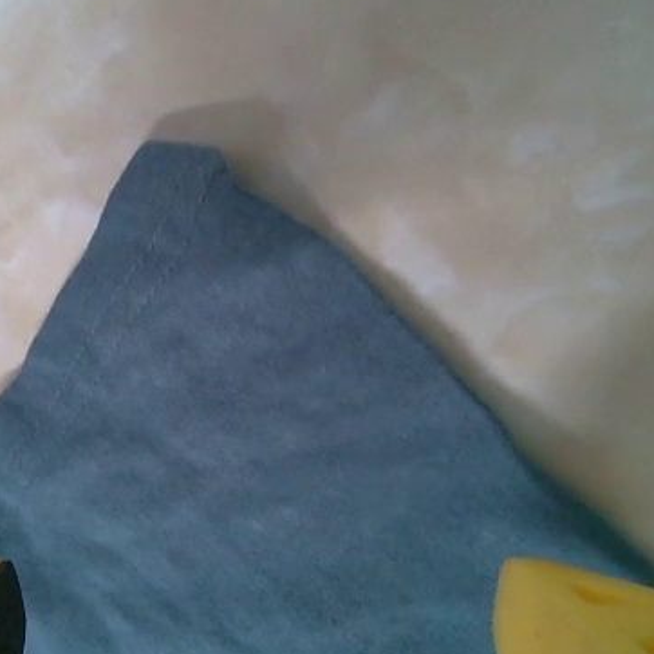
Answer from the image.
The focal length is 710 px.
How far from the tips of my gripper is the blue cloth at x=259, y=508?
Answer:
0.039 m
